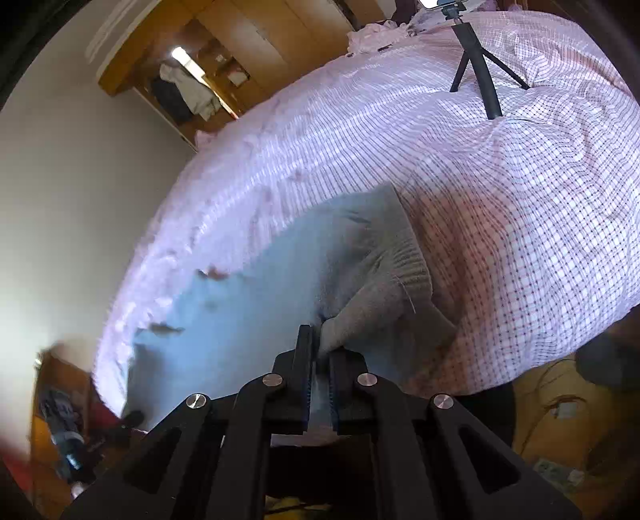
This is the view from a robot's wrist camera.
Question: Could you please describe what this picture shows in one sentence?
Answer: A black two-fingered gripper is positioned at a crumpled blue-grey garment on a bed with a pale pink checked cover, with a small black tripod further back and wooden furniture around the room.

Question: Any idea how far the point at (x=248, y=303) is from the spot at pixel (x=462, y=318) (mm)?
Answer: 199

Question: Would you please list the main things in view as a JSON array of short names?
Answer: ["black gripper", "blue-grey garment", "pink checked bed cover", "small black tripod", "wooden cupboards", "pale wall", "wooden furniture at the left", "cable on the floor"]

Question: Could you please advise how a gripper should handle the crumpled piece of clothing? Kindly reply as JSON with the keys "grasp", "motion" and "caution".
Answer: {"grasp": "Pinch a raised fold of the fabric firmly between both fingers", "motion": "Lift slowly and let the cloth hang free before moving or spreading it", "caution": "Avoid pinching the bed cover underneath along with the garment"}

